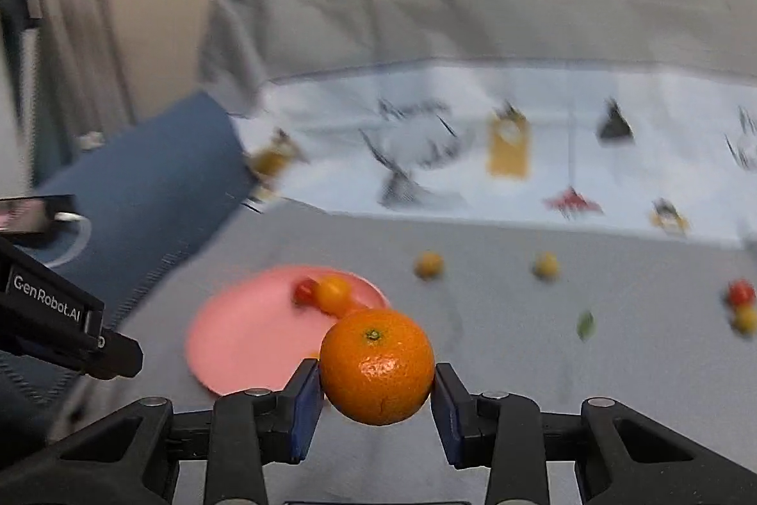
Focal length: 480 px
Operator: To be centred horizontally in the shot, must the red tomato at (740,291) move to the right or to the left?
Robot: left
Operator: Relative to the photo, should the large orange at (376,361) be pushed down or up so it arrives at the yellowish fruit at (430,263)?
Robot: up
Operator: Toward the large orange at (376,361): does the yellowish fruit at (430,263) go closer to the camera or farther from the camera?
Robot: closer
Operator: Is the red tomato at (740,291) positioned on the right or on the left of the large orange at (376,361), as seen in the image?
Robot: right
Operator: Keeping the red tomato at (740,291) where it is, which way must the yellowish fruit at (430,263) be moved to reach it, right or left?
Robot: right
